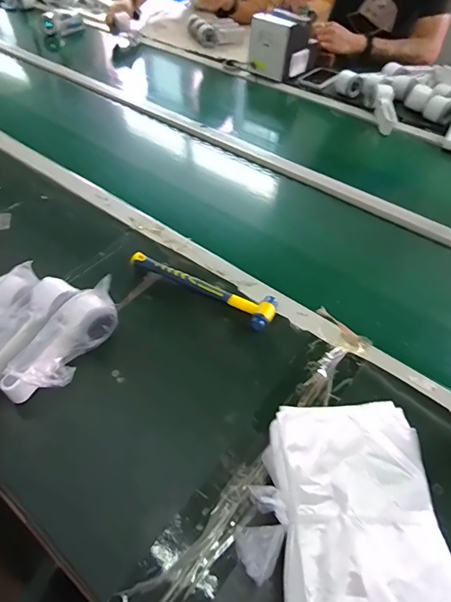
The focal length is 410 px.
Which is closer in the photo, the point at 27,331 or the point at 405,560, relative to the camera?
the point at 405,560

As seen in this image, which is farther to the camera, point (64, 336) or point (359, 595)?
point (64, 336)

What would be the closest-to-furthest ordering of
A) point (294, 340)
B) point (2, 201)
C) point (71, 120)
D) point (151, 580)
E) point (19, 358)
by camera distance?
point (151, 580) → point (19, 358) → point (294, 340) → point (2, 201) → point (71, 120)

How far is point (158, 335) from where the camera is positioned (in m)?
0.594

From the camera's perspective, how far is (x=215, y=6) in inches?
54.76

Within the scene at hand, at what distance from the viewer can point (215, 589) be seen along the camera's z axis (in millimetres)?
397

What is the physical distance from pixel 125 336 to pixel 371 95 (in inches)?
35.88

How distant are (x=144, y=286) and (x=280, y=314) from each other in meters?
0.220

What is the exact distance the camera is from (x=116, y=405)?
0.555m

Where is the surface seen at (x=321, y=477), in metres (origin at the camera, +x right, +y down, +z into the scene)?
(0.093, 0.173, 0.406)

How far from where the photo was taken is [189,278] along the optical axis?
63.0cm

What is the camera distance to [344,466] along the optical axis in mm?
414

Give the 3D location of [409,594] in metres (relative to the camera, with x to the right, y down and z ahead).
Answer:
(0.157, 0.251, 0.360)

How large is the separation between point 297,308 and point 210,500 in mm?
294

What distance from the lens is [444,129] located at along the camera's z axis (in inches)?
40.30

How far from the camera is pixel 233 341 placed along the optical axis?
580 millimetres

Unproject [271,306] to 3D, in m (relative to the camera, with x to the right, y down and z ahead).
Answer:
(0.067, 0.008, 0.603)

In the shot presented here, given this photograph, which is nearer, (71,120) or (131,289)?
(131,289)

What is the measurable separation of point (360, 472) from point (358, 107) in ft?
3.197

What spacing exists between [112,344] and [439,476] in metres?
0.442

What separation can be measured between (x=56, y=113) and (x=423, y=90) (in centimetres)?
125.1

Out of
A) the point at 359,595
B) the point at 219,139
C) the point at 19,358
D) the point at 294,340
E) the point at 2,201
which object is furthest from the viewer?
the point at 219,139

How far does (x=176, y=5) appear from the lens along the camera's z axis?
1580 mm
